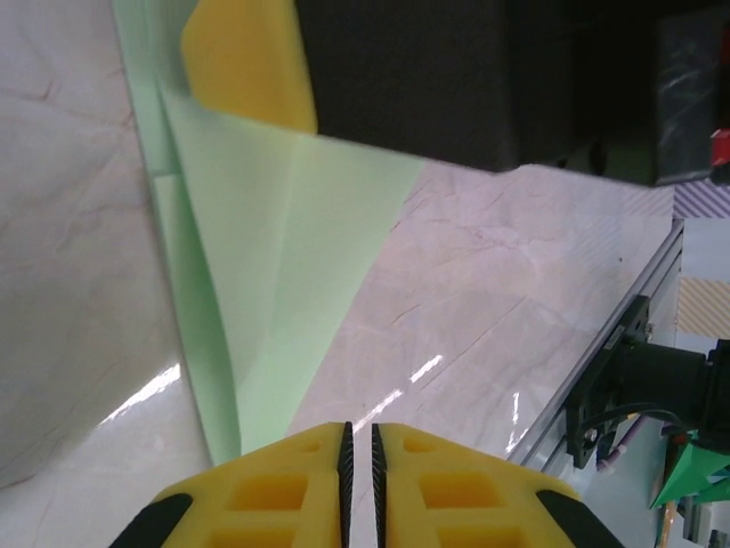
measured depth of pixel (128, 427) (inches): 4.1
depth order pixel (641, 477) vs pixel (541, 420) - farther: pixel (641, 477)
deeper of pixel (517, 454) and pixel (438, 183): pixel (517, 454)
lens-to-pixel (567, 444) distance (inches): 13.7
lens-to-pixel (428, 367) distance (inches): 7.6
